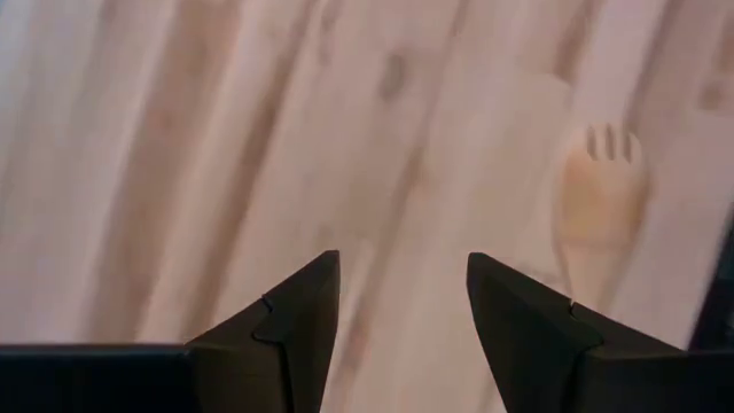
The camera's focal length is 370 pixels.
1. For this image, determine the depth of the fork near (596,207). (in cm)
24.5cm
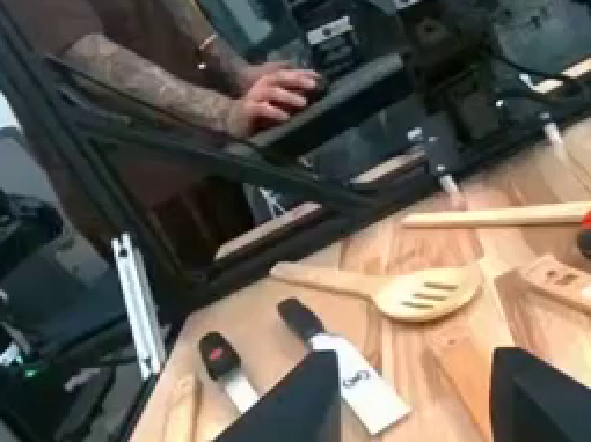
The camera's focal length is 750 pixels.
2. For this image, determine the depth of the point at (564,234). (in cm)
51.7cm
